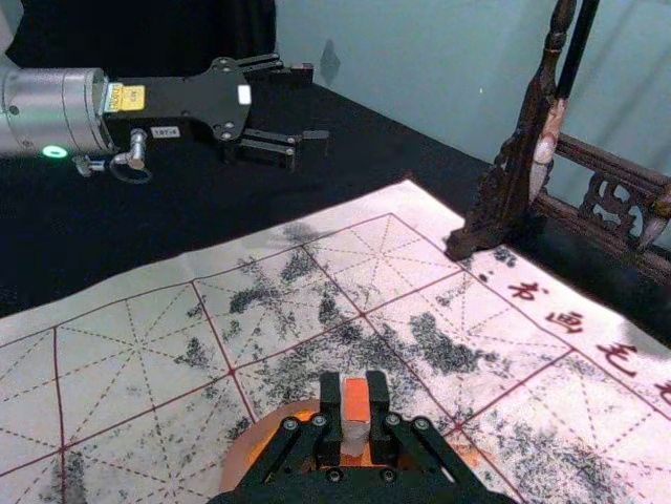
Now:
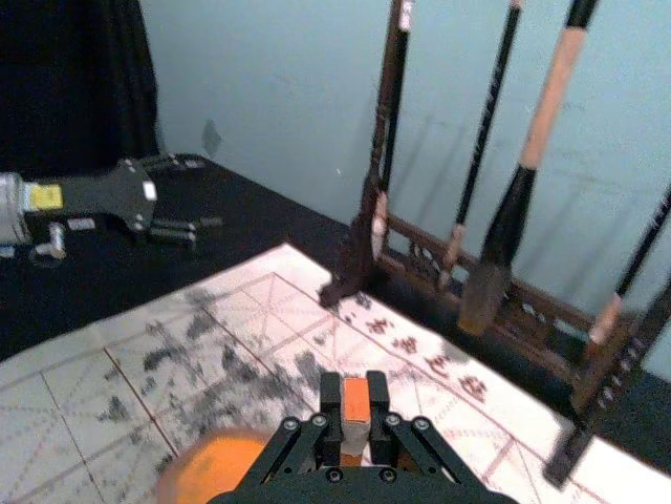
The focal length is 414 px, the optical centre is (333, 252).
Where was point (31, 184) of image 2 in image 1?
[116, 83]
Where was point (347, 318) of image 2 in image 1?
[483, 277]
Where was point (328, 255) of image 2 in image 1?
[461, 197]
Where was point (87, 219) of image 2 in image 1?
[173, 128]
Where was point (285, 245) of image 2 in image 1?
[407, 181]
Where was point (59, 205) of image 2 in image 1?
[141, 108]
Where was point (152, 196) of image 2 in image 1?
[246, 101]
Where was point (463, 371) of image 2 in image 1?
[662, 372]
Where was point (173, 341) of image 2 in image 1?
[266, 282]
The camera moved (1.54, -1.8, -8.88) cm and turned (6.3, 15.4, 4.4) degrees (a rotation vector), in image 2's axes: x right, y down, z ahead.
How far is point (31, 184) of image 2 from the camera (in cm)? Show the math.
In image 1: (116, 83)
Lens distortion: small
Without the rotation = (116, 83) rotated by (-6.3, -15.4, -4.4) degrees = (-54, 129)
Shift in x = -54 − 31 = -85 px
Pixels from centre = -54 − 333 = -387 px
Depth = (focal length × move right − pixels from centre × move ahead) ÷ shift = (414 × 1.54 − (-387) × (-8.88)) ÷ (-85) = (637.56 − 3436.56) ÷ (-85) = -2799 ÷ (-85) = 32.9 cm
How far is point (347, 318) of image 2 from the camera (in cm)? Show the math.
In image 1: (483, 277)
Lens distortion: small
Without the rotation = (483, 277) rotated by (-6.3, -15.4, -4.4) degrees = (370, 314)
Shift in x = 370 − 347 = 23 px
Pixels from centre = 370 − 333 = 37 px
Depth = (focal length × move right − pixels from centre × move ahead) ÷ shift = (414 × 1.54 − 37 × (-8.88)) ÷ 23 = (637.56 − (-328.56)) ÷ 23 = 966.12 ÷ 23 = 42.0 cm
